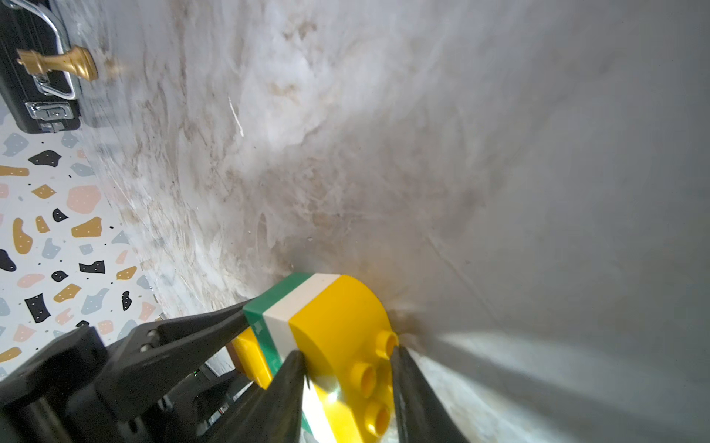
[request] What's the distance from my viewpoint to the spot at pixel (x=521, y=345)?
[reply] It's 72 millimeters away.
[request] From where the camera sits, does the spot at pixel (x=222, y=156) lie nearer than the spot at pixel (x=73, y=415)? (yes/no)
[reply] no
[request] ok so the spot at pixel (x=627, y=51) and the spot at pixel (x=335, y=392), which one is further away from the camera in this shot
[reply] The spot at pixel (x=335, y=392), by depth.
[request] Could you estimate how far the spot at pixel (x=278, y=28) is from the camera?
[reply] Estimated at 88 millimeters.
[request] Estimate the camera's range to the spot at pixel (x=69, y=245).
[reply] The depth is 545 millimeters.
